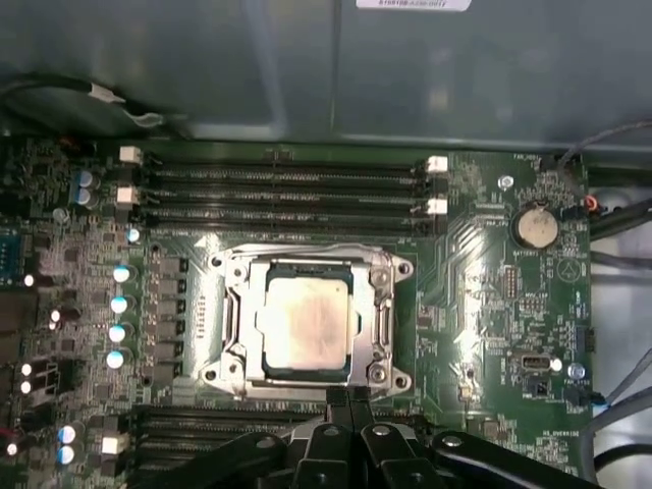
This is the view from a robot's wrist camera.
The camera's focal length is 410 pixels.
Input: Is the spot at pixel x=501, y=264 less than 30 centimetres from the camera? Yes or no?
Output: Yes.
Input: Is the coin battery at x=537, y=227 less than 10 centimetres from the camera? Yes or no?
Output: No.
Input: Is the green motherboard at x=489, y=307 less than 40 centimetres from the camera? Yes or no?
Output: Yes.
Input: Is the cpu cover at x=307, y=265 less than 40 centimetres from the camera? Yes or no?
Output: Yes.
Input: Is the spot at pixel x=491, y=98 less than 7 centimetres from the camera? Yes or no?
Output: No.
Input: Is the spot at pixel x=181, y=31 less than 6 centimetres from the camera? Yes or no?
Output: No.
